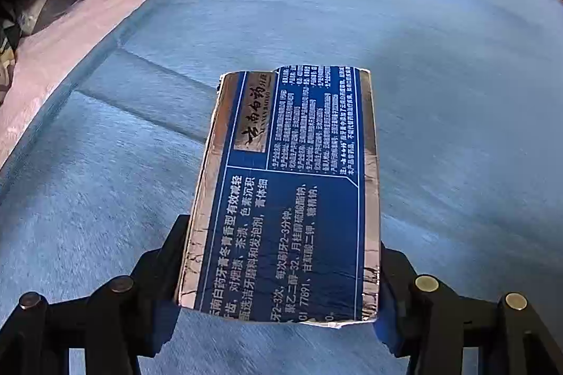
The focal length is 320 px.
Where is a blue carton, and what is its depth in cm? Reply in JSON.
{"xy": [283, 242], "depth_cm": 8.6}
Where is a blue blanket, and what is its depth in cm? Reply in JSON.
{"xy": [528, 171], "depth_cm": 16.8}
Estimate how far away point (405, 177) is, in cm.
17.4
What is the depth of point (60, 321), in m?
0.061
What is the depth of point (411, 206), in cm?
16.2
